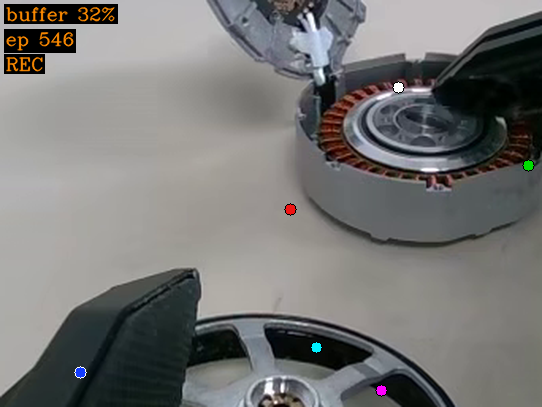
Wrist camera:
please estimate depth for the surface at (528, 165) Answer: 19.7 cm
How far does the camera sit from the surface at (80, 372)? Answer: 6.9 cm
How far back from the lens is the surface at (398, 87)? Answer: 24.9 cm
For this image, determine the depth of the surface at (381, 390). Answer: 15.6 cm
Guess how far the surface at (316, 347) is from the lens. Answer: 16.3 cm
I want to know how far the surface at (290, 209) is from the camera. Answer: 22.9 cm
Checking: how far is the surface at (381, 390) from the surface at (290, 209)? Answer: 8.9 cm
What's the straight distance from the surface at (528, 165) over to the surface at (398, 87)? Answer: 7.0 cm
